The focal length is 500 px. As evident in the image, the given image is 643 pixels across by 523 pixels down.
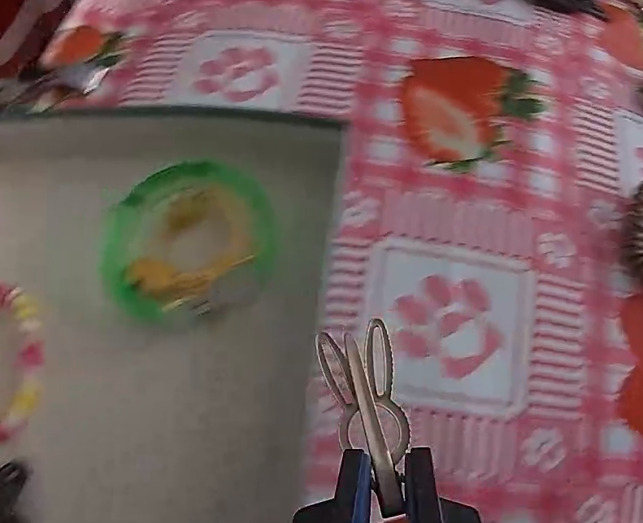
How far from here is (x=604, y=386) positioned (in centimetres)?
19.5

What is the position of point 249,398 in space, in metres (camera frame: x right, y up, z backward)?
(-0.029, -0.053, -0.192)

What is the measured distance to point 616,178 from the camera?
23.8 centimetres

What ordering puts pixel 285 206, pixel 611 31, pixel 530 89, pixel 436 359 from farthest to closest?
pixel 611 31 > pixel 530 89 > pixel 285 206 > pixel 436 359

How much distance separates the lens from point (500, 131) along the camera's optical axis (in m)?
0.247

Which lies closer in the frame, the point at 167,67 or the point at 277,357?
the point at 277,357

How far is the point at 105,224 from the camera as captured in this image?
224 millimetres

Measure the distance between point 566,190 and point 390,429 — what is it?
0.172m

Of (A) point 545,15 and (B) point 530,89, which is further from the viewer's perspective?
(A) point 545,15

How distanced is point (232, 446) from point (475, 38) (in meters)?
0.262

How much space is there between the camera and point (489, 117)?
0.824ft

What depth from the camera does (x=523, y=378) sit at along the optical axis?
19.7 cm

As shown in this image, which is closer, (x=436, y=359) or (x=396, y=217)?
(x=436, y=359)

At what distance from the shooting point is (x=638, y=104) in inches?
10.29

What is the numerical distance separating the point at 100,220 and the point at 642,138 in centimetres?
30.0

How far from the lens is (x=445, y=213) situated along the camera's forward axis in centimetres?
22.8

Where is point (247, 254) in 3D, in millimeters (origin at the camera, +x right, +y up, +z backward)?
(-30, 3, -199)

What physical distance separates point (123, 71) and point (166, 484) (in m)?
0.232

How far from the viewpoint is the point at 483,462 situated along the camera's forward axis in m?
0.184

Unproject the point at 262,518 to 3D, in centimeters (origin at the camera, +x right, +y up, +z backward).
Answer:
(-2.5, -9.7, -17.4)

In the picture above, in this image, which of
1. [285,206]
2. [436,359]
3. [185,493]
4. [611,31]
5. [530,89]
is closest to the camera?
[185,493]

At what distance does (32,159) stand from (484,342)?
251 millimetres
